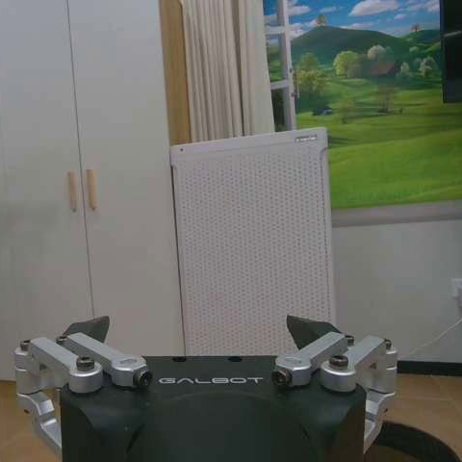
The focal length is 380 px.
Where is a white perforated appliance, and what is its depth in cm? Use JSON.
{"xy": [253, 246], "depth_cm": 134.2}
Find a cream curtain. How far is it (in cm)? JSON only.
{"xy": [222, 72], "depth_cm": 168.7}
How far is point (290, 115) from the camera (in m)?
1.771
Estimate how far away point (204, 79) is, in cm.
171.4
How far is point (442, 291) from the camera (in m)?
1.646
